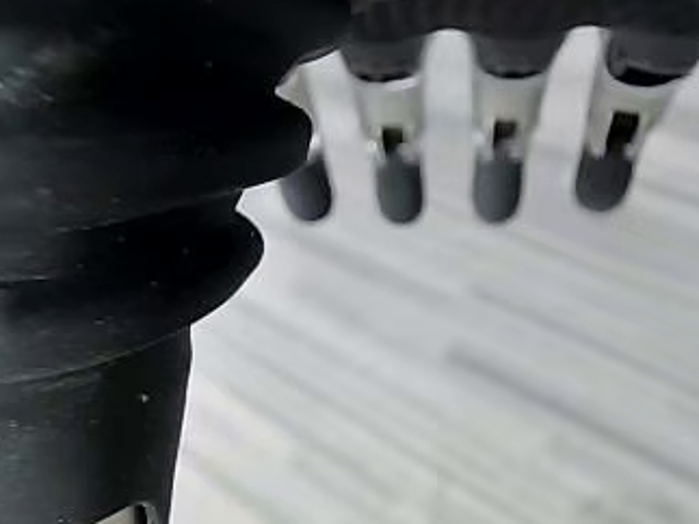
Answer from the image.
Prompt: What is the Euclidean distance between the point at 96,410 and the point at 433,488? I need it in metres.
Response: 0.599 metres

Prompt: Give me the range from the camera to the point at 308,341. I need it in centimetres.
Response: 72.1 centimetres

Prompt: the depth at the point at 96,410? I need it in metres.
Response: 0.070 metres

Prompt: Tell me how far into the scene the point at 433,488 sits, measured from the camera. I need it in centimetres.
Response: 62.2 centimetres

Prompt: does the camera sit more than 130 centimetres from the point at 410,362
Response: no

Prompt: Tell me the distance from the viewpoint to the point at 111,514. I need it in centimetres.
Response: 7.5 centimetres

